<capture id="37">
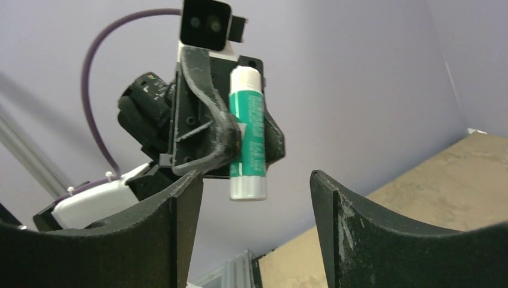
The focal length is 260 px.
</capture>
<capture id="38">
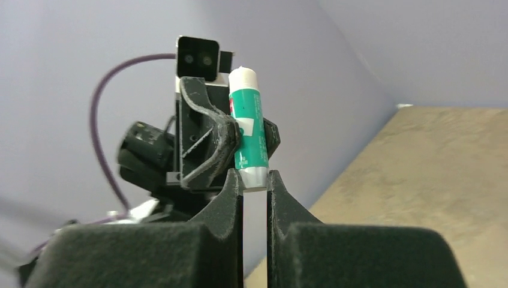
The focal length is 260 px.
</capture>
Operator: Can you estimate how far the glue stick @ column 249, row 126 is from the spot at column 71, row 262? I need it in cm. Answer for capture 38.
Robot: approximately 11.7 cm
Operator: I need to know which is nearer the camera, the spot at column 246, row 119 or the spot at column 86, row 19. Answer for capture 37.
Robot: the spot at column 246, row 119
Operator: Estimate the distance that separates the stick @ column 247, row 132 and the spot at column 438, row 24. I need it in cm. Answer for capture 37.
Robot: approximately 75.1 cm
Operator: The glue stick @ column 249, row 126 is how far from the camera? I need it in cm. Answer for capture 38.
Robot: approximately 14.4 cm
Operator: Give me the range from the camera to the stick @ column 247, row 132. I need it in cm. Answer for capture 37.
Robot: approximately 13.9 cm
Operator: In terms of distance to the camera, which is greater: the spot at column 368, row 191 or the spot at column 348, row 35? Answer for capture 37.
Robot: the spot at column 368, row 191
